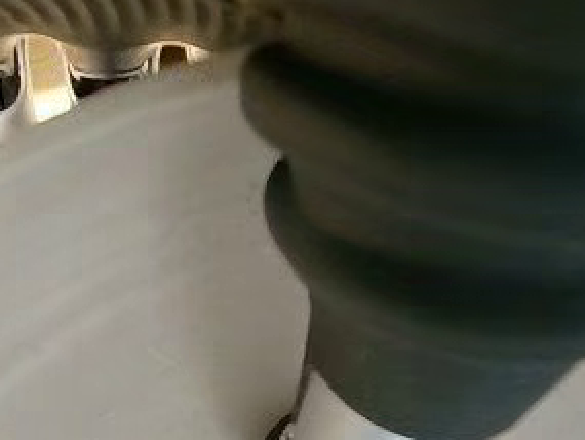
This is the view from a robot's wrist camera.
From the lens, the spot at (161, 15) is about 86 millimetres away.
Judging by eye, the spot at (183, 79) is 81 millimetres from the camera.
Measured point to point, the spot at (148, 360) and the spot at (183, 79) are 48 millimetres apart.
